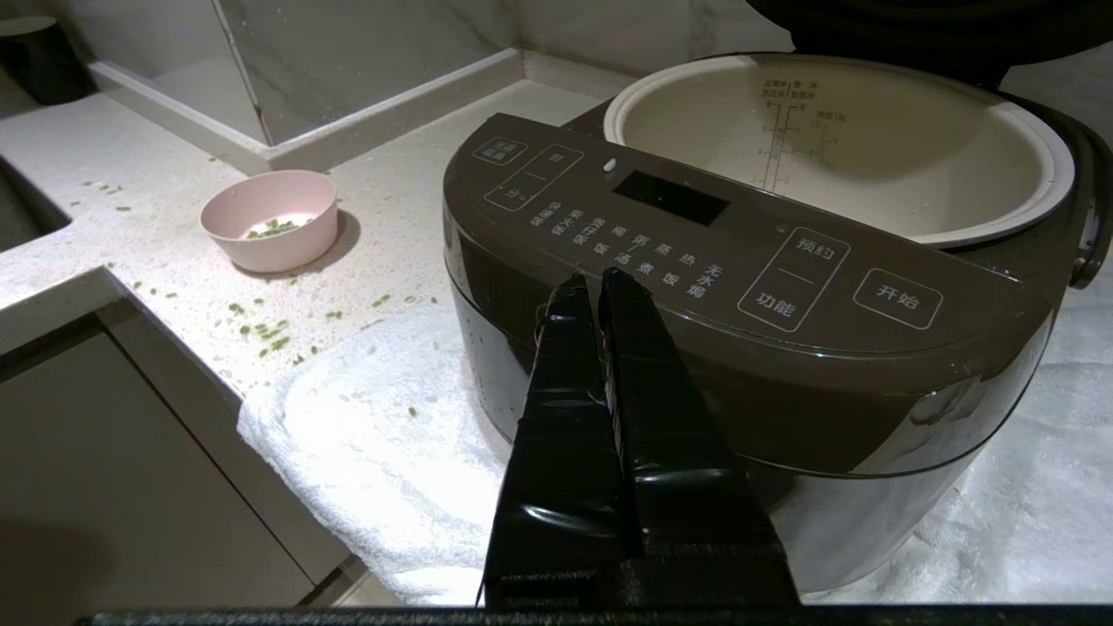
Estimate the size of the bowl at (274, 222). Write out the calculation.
Actual span ≈ 12.2 cm
Endpoints: (210, 237), (338, 208)
Span in the image = √((338 - 210)² + (237 - 208)²) = 131 px
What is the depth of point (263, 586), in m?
0.909
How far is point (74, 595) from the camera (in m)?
0.668
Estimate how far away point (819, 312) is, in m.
0.165
